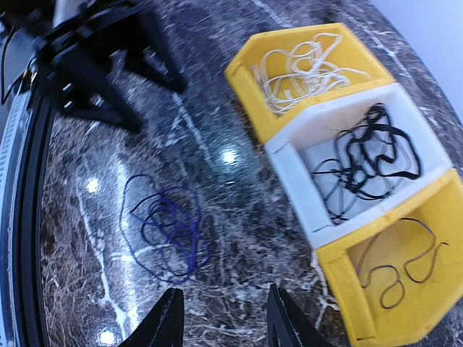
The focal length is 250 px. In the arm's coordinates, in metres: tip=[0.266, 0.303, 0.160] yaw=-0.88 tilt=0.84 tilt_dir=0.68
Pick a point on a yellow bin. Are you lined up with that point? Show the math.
Yellow bin: pixel (351, 54)
Spot straight below the gripper: (225, 283)
Error right in the picture ≈ 0.171 m
Error up in the picture ≈ 0.265 m
Picture right, in the arm's axes = (cos(yaw), sin(yaw)) = (cos(-0.88), sin(-0.88)) = (0.637, -0.771)
Picture up, in the arm's axes = (-sin(yaw), cos(yaw)) = (0.771, 0.637)
Move = error right × picture right + error up × picture up = 0.171 × (0.637, -0.771) + 0.265 × (0.771, 0.637) = (0.313, 0.037) m
Target = tip + move = (0.266, 0.303) + (0.313, 0.037) = (0.579, 0.340) m
Distance to move = √(0.313² + 0.037²) = 0.315 m
Lined up (within 0.02 m)? 0.315 ≥ 0.02, so no
